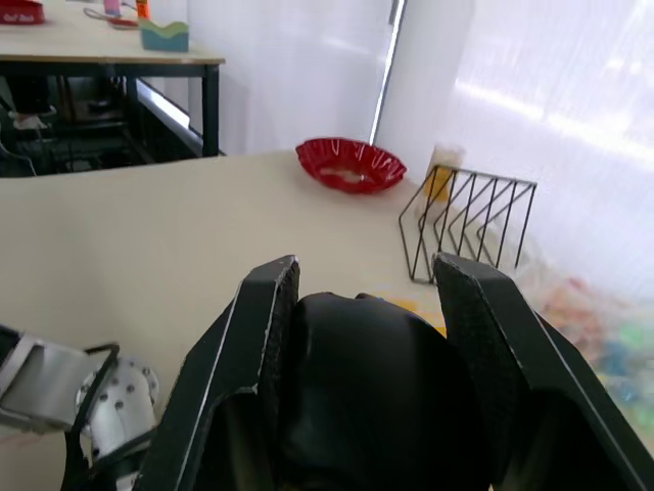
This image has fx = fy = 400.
> Camera distance of the black T-handle at pixel column 363, row 388? A rough figure will do. Answer in a sentence.
I'd estimate 3 in.
> I want to know how far the spot at pixel column 114, row 430 is from the camera. A rough figure will do. Tell me briefly.
Around 11 in.
> Which is farther away in this picture, the spot at pixel column 581, row 157 or the spot at pixel column 354, row 397? Answer in a sentence.
The more distant is the spot at pixel column 581, row 157.
> I want to know how far the spot at pixel column 622, row 166 is from the spot at pixel column 417, row 460. A rough figure will do. Tell me briefly.
~31 in
> Which is closest to the camera between the spot at pixel column 417, row 460 and the spot at pixel column 622, row 166? Answer in a sentence.
I'd say the spot at pixel column 417, row 460.
> Need depth of the spot at pixel column 595, row 250 from the camera. A rough figure will do. Tell me briefly.
28 in, roughly.
